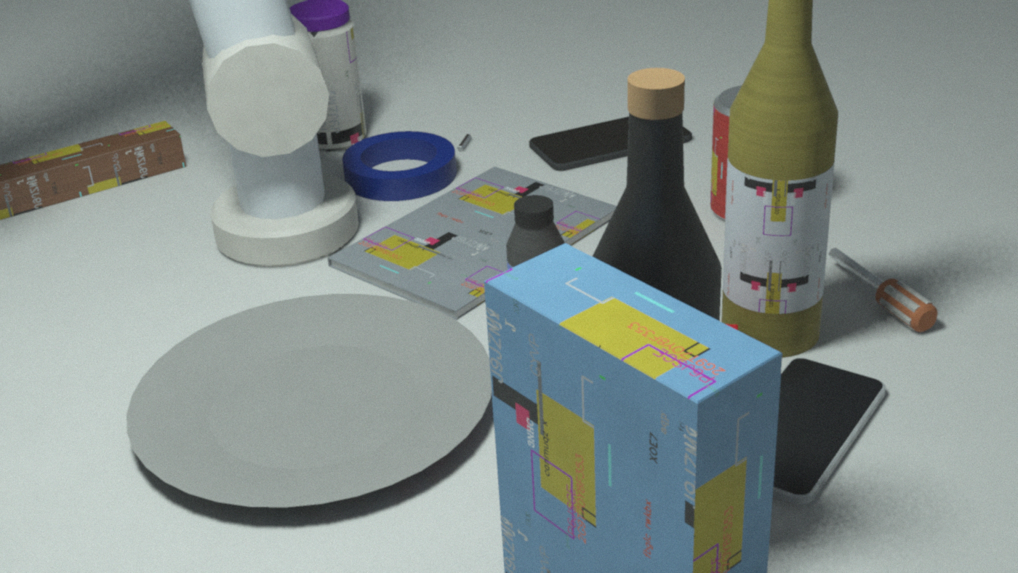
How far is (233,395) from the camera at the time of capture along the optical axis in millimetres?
965

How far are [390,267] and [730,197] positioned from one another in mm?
318

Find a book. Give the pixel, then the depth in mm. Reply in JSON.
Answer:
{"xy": [461, 241], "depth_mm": 1144}

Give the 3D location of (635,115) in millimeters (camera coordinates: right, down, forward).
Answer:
(66, -90, 678)

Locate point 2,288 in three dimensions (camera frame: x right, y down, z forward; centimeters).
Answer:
(-44.6, 0.2, 113.2)

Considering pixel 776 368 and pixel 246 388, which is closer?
pixel 776 368

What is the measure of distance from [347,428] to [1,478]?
24.3 centimetres

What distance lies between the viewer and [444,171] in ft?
4.101

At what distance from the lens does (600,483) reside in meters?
0.665

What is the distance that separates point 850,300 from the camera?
104.3 cm

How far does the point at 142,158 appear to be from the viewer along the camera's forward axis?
130.0 centimetres

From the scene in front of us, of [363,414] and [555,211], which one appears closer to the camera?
[363,414]

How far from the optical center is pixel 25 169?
1255mm

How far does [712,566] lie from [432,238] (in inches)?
22.41

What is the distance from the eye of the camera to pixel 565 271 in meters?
0.684

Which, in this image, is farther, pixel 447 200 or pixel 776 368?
pixel 447 200

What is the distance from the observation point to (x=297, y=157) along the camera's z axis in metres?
1.123

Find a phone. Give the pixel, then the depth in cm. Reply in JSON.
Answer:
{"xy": [586, 145], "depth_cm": 130.8}

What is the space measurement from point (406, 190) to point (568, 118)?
24.3cm
